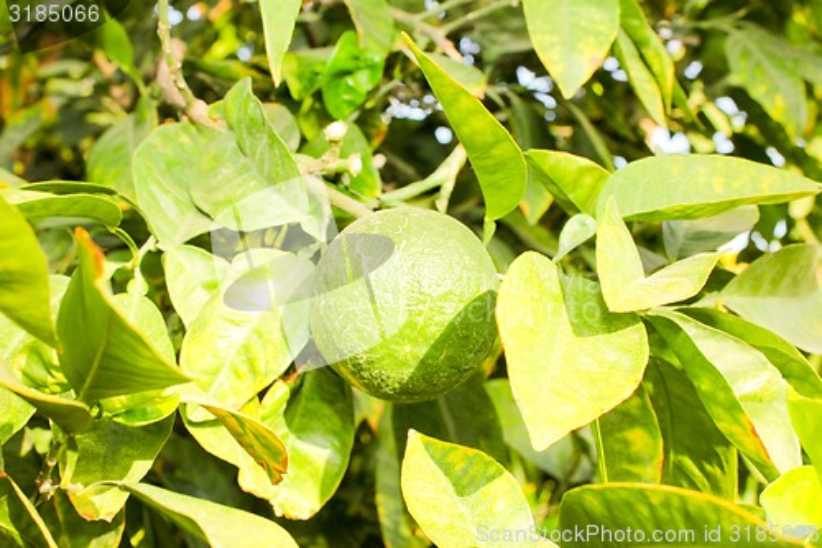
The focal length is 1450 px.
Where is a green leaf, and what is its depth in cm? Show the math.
Location: (564, 349)
Edge pixels: (528, 252), (591, 420)
Apparent size = sqrt((591 - 528)**2 + (420 - 252)**2) = 179 px
Physical size ~ 6.3 cm
Depth = focal length * physical size / apparent size = 1450 * 6.3 / 179 = 51.0 cm
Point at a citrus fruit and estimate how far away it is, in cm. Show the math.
Location: (405, 303)
Edge pixels: (387, 399), (423, 209)
Apparent size = sqrt((423 - 387)**2 + (399 - 209)**2) = 193 px
Physical size ~ 7.3 cm
Depth = focal length * physical size / apparent size = 1450 * 7.3 / 193 = 54.8 cm
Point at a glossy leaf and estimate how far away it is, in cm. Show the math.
Location: (660, 519)
Edge pixels: (559, 509), (801, 545)
Apparent size = sqrt((801 - 559)**2 + (545 - 509)**2) = 245 px
Physical size ~ 7.8 cm
Depth = focal length * physical size / apparent size = 1450 * 7.8 / 245 = 46.2 cm
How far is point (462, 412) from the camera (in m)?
0.69
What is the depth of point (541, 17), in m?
0.65
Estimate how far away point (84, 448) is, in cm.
54.0
